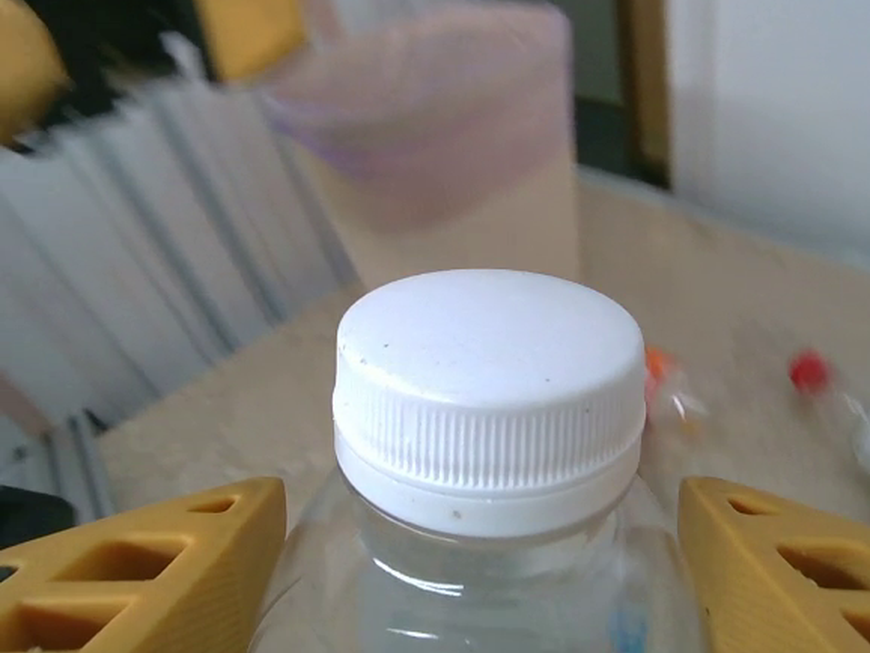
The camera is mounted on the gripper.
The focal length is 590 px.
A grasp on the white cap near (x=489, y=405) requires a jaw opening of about 3.7 cm.
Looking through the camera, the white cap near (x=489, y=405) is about 6.0 cm away.
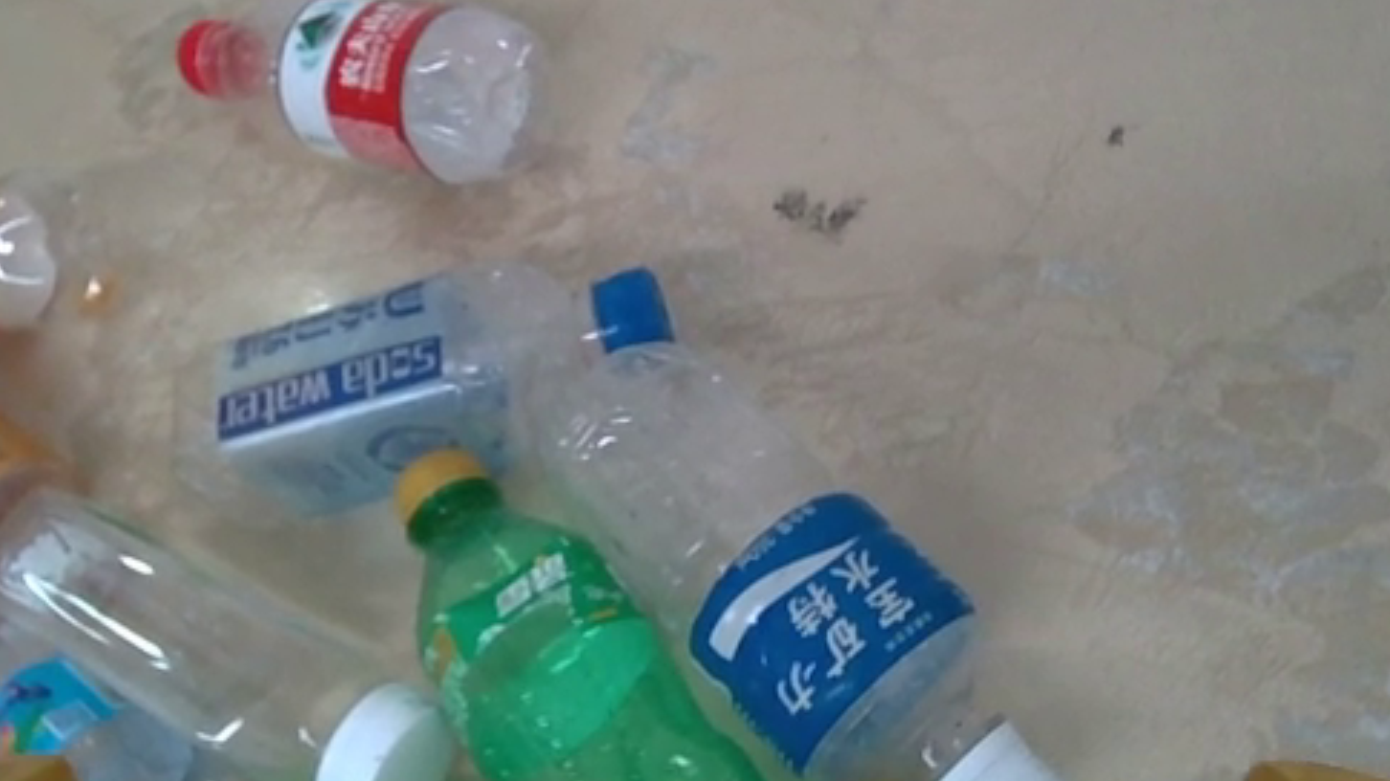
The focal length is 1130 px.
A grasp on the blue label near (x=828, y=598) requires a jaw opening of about 5.8 cm.
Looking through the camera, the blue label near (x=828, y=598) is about 26.9 cm away.
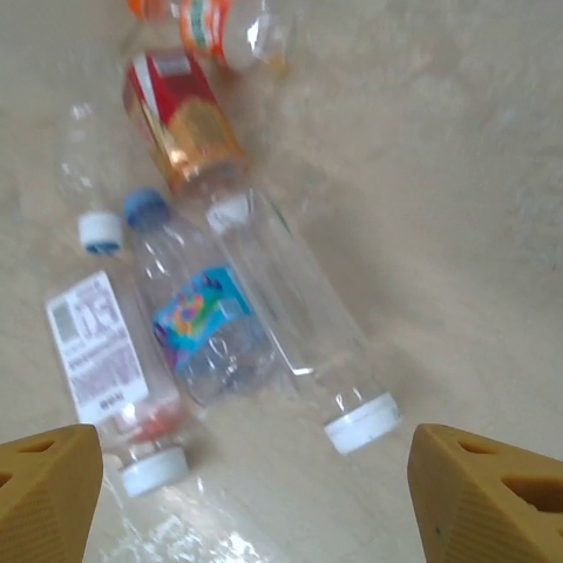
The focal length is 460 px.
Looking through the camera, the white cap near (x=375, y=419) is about 23.1 cm away.
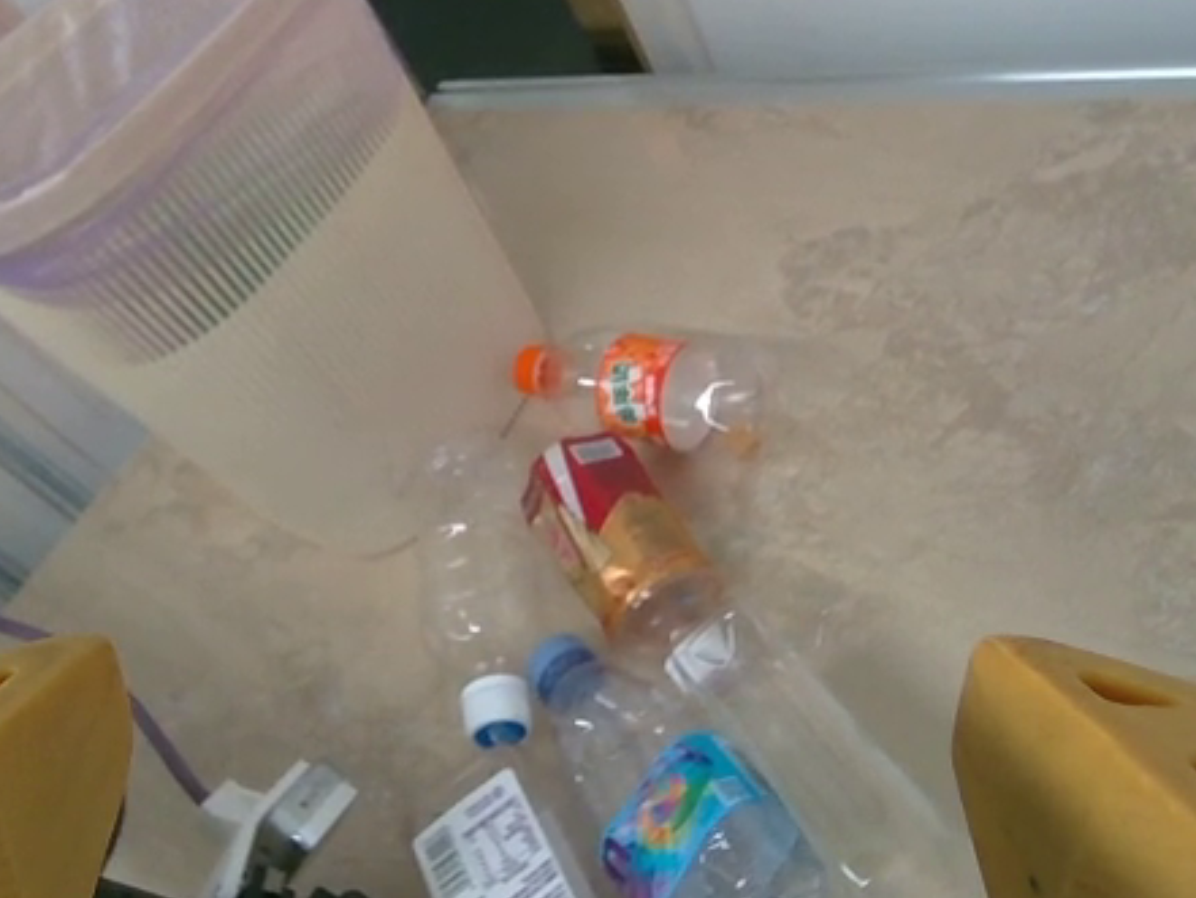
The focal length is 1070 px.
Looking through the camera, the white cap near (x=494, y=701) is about 47.7 cm away.
